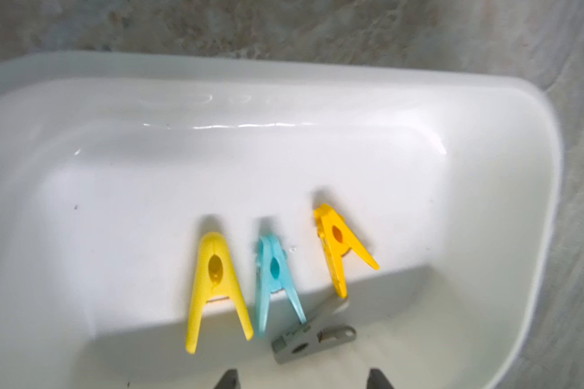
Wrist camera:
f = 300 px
Question: The grey clothespin at [312, 337] — depth? Answer in centimetres.
Answer: 19.3 centimetres

Question: Hey, is the hand aimed at the grey clothespin at [312, 337] to within about 4 centimetres?
Answer: no

